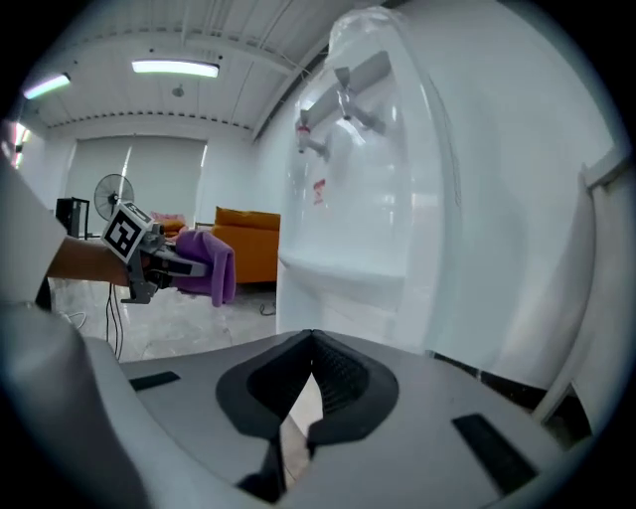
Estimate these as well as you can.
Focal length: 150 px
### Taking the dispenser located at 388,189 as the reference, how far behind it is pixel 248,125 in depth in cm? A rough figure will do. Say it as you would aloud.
two hundred twenty-eight centimetres

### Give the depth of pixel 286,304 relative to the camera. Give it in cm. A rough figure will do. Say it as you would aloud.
twenty-nine centimetres

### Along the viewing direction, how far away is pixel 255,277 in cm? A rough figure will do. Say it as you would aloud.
one hundred five centimetres

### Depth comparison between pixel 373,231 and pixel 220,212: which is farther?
pixel 220,212

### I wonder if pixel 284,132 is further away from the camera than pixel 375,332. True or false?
true

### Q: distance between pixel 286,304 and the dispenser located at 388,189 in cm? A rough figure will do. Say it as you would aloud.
twenty-six centimetres

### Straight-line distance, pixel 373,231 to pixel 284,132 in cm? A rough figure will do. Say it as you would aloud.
two hundred twenty-one centimetres

